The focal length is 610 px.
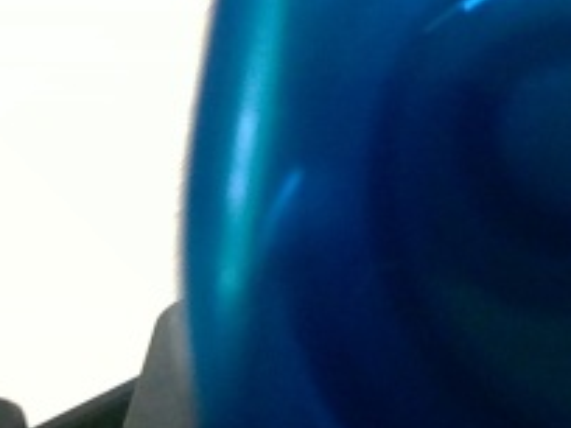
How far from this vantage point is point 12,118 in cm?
25.7

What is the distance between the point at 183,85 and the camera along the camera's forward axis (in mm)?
244

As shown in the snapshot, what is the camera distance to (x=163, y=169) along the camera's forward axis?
23.6cm

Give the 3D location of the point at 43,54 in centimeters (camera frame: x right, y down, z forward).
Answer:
(-9.4, -6.4, 26.2)

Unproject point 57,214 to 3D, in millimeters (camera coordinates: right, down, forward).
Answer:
(-81, 0, 241)

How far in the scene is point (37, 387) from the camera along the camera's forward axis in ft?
0.735

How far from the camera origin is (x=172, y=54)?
24.9 centimetres

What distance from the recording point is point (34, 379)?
22.5 cm

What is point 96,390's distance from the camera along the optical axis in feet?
0.717

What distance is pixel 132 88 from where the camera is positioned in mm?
249

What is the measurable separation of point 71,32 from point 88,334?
122mm

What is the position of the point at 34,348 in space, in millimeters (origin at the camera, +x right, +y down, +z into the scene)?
(-83, 46, 228)

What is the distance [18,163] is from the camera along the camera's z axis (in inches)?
9.86
